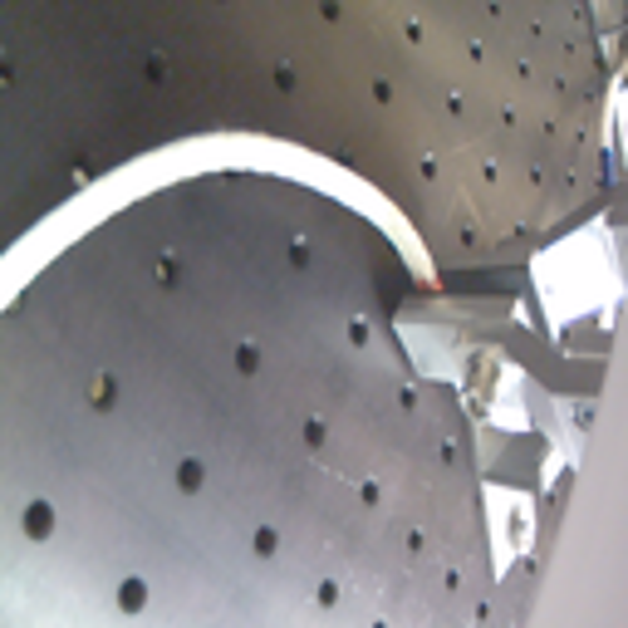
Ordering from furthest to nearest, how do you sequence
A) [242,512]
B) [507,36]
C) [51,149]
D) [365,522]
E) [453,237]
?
[507,36] > [453,237] > [365,522] > [242,512] > [51,149]

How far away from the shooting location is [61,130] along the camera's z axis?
97mm

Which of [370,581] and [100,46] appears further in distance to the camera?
[370,581]

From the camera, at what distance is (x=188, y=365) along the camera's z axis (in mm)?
112

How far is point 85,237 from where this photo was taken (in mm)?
100

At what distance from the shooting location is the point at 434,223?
0.524 feet

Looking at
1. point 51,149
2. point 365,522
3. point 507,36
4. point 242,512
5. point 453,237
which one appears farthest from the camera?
point 507,36

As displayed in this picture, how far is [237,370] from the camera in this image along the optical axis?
0.12 m

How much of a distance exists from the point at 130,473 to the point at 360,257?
0.07 m

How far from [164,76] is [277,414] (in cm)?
6.6

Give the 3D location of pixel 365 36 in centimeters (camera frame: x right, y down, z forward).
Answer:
(1.7, -6.2, 14.5)

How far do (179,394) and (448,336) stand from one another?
6.7cm

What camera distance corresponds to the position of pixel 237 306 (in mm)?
120

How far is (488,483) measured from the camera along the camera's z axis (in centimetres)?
16.8

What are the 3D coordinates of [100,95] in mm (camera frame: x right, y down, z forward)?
(-45, -35, 101)

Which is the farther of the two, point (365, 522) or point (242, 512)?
point (365, 522)

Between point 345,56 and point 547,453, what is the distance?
11.1cm

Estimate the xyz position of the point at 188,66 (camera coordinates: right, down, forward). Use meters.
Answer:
(-0.028, -0.043, 0.113)

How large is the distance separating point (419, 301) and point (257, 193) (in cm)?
4.9

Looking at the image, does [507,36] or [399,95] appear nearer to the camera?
[399,95]

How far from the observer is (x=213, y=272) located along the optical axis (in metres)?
0.12

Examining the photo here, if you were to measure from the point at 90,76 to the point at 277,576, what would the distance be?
3.91 inches

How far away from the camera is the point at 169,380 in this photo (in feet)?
0.36
